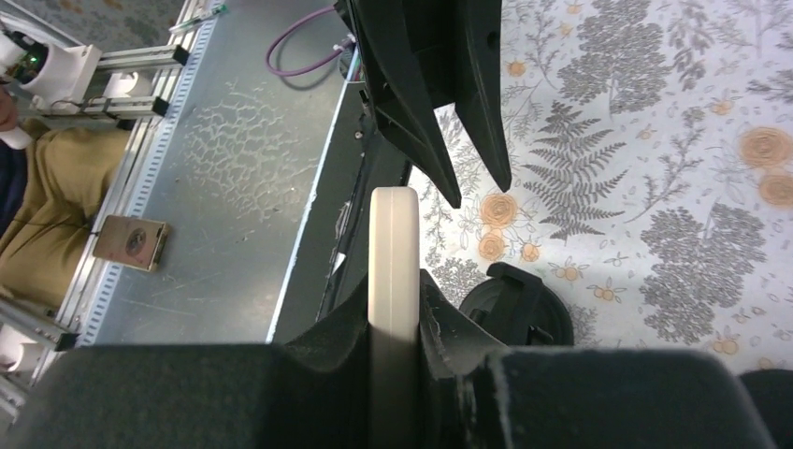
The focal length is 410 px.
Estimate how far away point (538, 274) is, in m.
0.401
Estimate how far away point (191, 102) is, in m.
0.706
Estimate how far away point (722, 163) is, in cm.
36.4
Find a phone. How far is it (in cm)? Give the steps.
Pixel: (130, 242)
Edges: (124, 265), (137, 219)
Size in the image = sqrt((137 - 124)**2 + (265 - 219)**2) = 48 px
Physical size ~ 7.6 cm
Distance from the camera = focal length * physical size / size in the image = 410 * 7.6 / 48 = 64.9 cm
